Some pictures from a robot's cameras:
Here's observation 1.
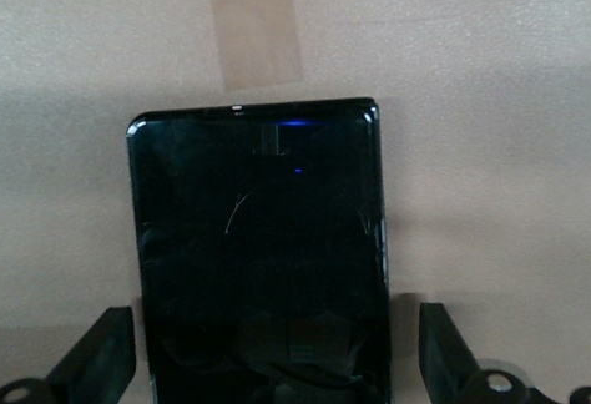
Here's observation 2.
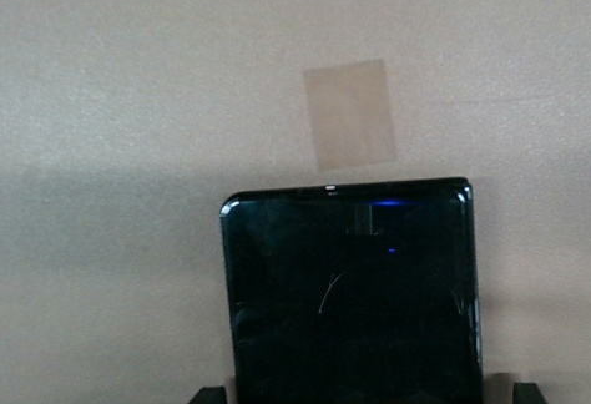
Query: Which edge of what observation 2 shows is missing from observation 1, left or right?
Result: left
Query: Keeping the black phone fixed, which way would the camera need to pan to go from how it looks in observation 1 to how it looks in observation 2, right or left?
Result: left
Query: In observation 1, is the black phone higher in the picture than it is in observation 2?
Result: yes
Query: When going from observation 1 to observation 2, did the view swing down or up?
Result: up
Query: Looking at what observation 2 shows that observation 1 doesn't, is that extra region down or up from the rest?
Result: up
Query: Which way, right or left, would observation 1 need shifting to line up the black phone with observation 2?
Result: right
